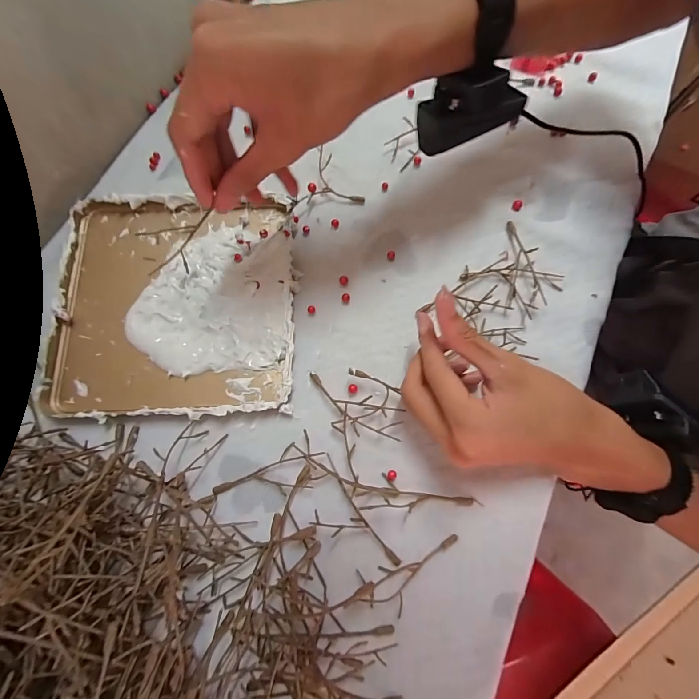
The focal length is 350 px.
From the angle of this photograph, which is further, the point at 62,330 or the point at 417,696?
the point at 62,330

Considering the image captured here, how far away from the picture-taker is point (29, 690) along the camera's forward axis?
0.183 meters

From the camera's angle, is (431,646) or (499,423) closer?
(499,423)

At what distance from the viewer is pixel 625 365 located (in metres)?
0.378

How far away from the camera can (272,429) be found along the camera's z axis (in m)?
0.259

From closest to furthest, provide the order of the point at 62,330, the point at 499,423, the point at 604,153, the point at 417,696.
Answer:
the point at 499,423, the point at 417,696, the point at 62,330, the point at 604,153

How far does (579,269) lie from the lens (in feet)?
0.944

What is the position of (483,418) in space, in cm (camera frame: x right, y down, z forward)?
(7.3, 3.8, 18.8)

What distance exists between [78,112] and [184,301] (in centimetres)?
18.7

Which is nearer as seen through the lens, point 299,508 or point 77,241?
point 299,508

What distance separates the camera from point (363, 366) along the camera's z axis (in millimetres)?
272

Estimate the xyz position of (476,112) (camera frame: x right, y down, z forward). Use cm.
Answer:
(8.3, -15.5, 22.5)

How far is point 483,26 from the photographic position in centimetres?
19.4

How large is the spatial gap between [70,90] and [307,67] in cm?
24.9

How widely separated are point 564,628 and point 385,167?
2.015 ft

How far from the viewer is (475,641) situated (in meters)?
0.218

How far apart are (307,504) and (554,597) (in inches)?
18.90

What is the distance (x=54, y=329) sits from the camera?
27.1 cm

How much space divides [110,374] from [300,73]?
0.248 metres

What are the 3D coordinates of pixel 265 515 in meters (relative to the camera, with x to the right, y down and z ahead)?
(-0.059, 0.116, 0.242)

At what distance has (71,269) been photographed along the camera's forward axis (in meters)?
0.289

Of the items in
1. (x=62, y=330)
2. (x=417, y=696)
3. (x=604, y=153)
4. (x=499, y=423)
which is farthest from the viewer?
(x=604, y=153)

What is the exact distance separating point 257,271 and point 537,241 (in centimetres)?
24.2
